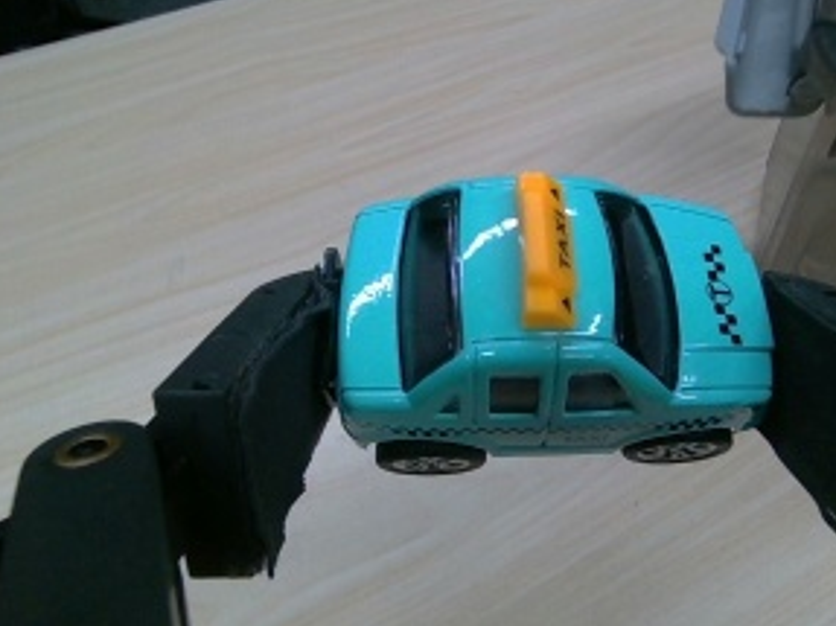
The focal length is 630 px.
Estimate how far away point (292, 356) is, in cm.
7.9
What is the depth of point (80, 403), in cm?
24.2
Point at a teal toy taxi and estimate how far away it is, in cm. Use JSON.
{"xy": [554, 330], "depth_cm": 7.7}
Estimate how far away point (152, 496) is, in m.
0.058
